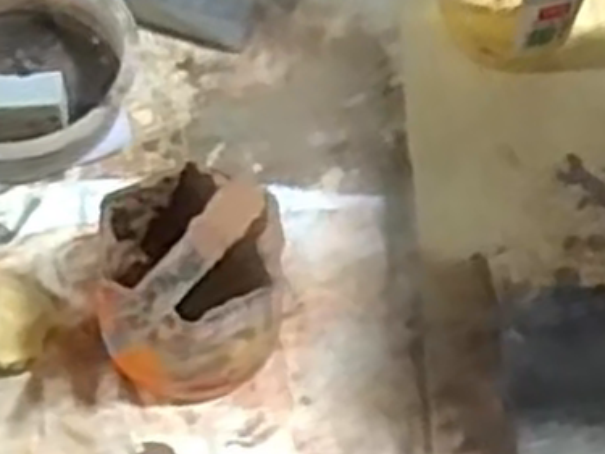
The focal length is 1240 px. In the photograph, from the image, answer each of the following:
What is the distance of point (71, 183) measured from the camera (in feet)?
1.99

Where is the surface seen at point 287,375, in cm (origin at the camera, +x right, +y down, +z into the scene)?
(-0.7, 6.7, 56.3)

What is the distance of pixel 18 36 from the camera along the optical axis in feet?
2.16

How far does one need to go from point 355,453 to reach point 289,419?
0.03m

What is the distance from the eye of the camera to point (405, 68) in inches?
25.92

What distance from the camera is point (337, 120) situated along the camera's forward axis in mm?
652

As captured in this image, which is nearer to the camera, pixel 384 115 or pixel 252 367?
pixel 252 367

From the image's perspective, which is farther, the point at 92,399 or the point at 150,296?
the point at 92,399

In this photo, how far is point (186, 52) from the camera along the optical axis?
2.191 ft

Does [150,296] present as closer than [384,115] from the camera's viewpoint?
Yes

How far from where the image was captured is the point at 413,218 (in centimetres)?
60.9

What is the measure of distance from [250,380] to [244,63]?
192 millimetres

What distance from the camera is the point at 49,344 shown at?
0.54 metres

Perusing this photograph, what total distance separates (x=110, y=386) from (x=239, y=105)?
0.586 ft

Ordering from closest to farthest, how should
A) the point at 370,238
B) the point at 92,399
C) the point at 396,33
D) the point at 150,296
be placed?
the point at 150,296
the point at 92,399
the point at 370,238
the point at 396,33

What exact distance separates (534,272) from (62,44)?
0.902 ft

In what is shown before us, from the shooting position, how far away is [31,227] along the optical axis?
0.59 m

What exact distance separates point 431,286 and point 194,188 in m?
0.12

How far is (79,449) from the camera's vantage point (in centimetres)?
52.9

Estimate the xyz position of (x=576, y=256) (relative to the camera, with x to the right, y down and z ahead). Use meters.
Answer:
(0.125, 0.013, 0.589)

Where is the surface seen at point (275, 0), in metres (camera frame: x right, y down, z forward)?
(-0.015, -0.126, 0.698)

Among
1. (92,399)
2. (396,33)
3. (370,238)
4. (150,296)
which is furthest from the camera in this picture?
(396,33)

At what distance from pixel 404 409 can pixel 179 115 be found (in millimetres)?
197
